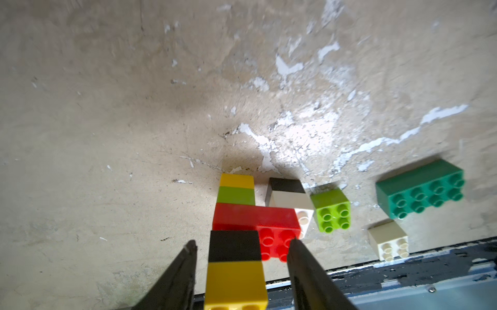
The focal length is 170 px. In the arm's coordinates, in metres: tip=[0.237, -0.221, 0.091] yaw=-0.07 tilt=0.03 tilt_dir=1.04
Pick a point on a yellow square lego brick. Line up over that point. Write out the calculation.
Yellow square lego brick: pixel (235, 286)
Spot straight below the gripper: (245, 169)
Offset right in the picture ≈ -0.006 m
Offset up in the picture ≈ -0.011 m
Picture right, in the arm's axes = (cos(yaw), sin(yaw)) = (cos(-0.07), sin(-0.07)) = (0.998, -0.070)
Picture up, in the arm's axes = (-sin(yaw), cos(yaw)) = (0.070, 0.998)
Move = offset right × picture right + offset up × picture up = -0.006 × (0.998, -0.070) + (-0.011) × (0.070, 0.998) = (-0.007, -0.011) m
Goal = tip + move = (0.237, -0.221) + (-0.007, -0.011) = (0.230, -0.232) m
Distance to move = √((-0.007)² + (-0.011)²) = 0.013 m
Lined up before the move (within 0.02 m)? 0.013 < 0.02, so yes
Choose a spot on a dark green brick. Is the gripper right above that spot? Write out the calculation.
Dark green brick: pixel (430, 185)
Spot straight below the gripper: (245, 169)
Offset right in the picture ≈ 0.169 m
Offset up in the picture ≈ -0.008 m
Picture right, in the arm's axes = (cos(yaw), sin(yaw)) = (cos(-0.07), sin(-0.07)) = (0.998, -0.070)
Picture up, in the arm's axes = (-sin(yaw), cos(yaw)) = (0.070, 0.998)
Move = offset right × picture right + offset up × picture up = 0.169 × (0.998, -0.070) + (-0.008) × (0.070, 0.998) = (0.168, -0.020) m
Goal = tip + move = (0.237, -0.221) + (0.168, -0.020) = (0.405, -0.241) m
Distance to move = √(0.168² + (-0.020)²) = 0.169 m
Lined up (within 0.02 m)? 0.169 ≥ 0.02, so no
